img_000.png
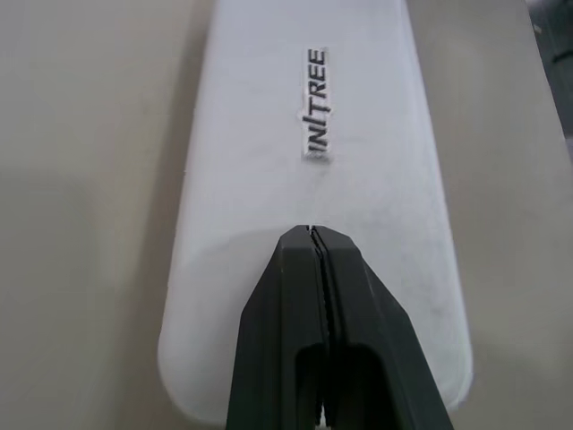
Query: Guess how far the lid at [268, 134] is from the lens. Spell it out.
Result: four inches
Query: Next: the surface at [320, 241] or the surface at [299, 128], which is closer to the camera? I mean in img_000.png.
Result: the surface at [320, 241]
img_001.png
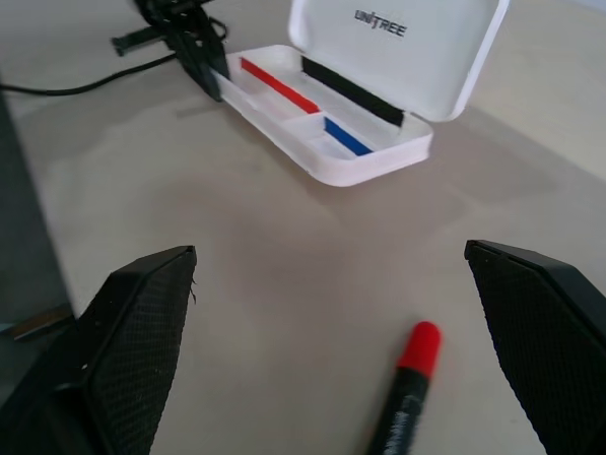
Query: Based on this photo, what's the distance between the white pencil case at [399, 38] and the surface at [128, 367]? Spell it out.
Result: twelve inches
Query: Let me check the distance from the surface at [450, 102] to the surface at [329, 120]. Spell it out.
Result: four inches
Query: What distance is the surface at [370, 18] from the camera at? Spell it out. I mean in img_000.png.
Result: five inches
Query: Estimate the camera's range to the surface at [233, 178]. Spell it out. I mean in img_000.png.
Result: four inches
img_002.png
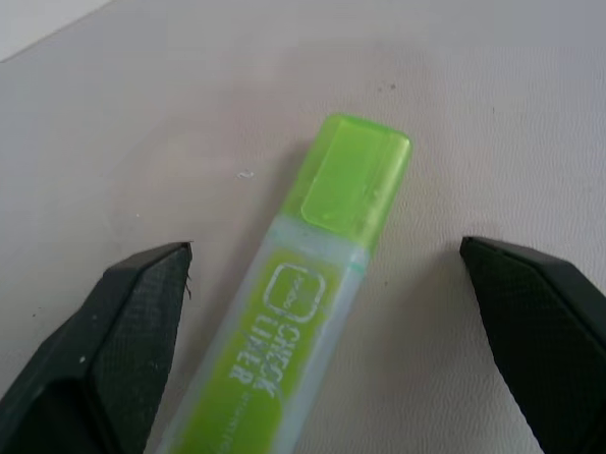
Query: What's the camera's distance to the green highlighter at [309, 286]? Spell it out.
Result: three inches
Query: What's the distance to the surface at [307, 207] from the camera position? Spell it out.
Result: four inches
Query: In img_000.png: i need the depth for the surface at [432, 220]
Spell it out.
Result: four inches
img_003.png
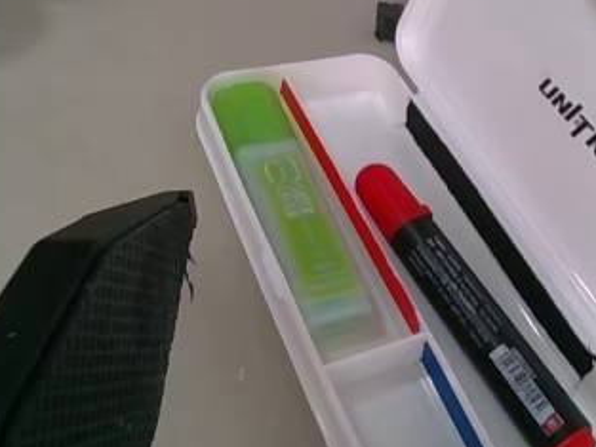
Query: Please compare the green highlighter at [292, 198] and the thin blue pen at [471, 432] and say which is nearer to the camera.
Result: the thin blue pen
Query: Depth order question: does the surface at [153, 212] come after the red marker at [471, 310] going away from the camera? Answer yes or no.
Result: no
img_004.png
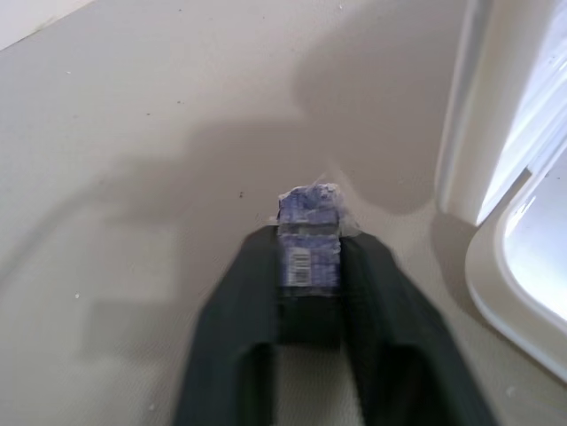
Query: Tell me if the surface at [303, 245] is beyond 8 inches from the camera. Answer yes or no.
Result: no
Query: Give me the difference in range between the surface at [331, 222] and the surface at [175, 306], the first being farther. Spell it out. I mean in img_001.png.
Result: eight inches
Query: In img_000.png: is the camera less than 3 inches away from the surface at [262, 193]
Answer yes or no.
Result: no
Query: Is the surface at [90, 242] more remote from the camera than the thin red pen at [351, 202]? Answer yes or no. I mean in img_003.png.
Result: no
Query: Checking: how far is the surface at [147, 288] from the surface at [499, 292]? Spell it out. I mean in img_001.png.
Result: three inches
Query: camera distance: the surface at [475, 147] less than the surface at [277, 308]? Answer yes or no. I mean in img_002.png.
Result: no
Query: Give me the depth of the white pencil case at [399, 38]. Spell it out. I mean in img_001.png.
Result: twelve inches
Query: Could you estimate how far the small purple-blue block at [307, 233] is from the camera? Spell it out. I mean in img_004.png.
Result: four inches
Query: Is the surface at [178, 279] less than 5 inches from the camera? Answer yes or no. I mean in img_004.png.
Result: yes
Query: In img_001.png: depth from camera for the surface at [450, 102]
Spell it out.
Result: eleven inches
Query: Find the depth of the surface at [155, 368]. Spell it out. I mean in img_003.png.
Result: four inches
